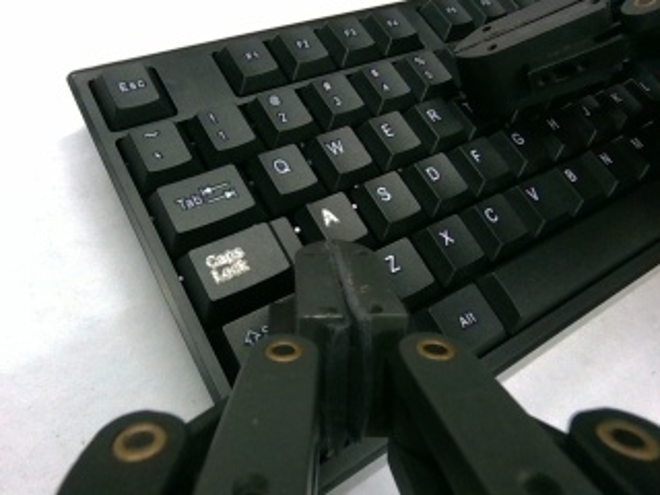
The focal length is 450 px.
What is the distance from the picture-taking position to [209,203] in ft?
0.368

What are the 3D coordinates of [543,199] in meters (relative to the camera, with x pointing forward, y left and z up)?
(0.145, -0.066, 0.015)

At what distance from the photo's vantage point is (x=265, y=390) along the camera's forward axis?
6.0 cm

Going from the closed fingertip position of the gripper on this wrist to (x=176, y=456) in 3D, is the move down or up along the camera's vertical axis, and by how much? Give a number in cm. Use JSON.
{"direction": "down", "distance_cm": 1.7}

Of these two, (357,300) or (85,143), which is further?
(85,143)

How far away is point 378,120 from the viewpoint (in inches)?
5.49

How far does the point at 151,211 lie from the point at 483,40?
117 mm

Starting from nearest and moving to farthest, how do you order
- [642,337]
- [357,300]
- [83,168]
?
[357,300], [83,168], [642,337]

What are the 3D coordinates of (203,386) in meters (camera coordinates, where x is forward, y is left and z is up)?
(0.112, 0.032, -0.035)

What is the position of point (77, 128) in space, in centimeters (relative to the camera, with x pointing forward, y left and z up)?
(13.5, 8.0, 3.8)

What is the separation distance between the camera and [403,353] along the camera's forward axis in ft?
0.221

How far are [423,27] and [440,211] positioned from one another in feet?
0.267

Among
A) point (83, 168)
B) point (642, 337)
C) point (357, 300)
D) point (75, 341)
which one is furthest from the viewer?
point (642, 337)

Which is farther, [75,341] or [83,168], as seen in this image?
[83,168]

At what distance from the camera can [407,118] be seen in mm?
149

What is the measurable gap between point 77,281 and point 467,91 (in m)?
0.132

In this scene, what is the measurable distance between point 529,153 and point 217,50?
0.106 metres

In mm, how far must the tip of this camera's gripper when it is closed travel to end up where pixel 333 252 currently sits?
24

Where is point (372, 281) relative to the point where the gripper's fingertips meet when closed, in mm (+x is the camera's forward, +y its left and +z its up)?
(-32, -7, 1)

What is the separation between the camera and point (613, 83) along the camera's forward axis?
0.185 meters

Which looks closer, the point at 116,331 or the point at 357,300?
the point at 357,300

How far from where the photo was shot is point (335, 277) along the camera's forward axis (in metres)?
0.084

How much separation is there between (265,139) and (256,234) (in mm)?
33

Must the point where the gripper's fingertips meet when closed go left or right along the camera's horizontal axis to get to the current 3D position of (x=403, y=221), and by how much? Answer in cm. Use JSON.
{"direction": "right", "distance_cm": 2.0}

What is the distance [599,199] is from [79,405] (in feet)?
0.543

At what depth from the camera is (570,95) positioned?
17.3 centimetres

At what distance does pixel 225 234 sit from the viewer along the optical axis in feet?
0.373
